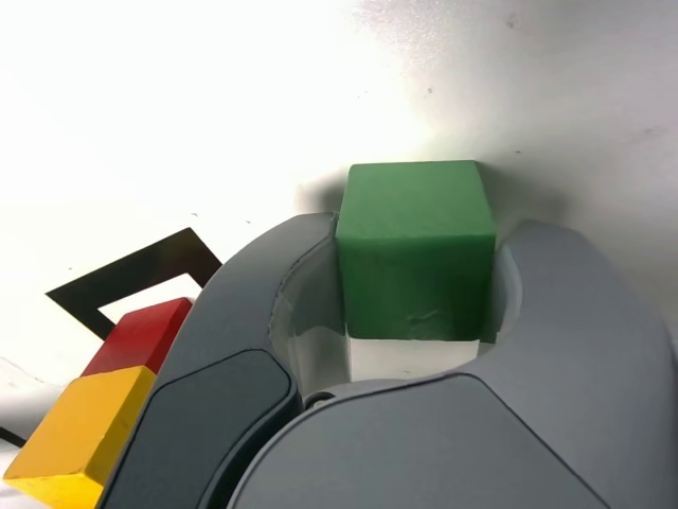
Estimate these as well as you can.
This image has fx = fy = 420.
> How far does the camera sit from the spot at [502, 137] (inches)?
4.9in
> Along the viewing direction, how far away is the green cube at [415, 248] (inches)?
3.9in
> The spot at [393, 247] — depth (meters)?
0.100m
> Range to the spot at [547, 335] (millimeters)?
68mm
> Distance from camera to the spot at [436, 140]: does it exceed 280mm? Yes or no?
No
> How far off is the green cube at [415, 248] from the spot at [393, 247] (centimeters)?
0.5cm
